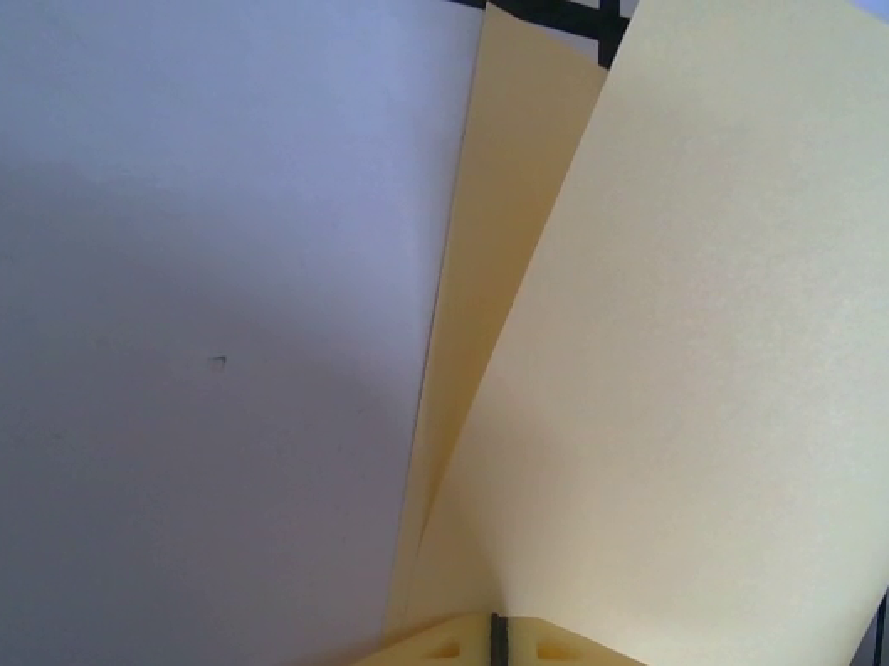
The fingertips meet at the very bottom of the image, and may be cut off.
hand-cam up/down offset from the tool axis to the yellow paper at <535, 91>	7 cm up
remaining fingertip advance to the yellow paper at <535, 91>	3 cm
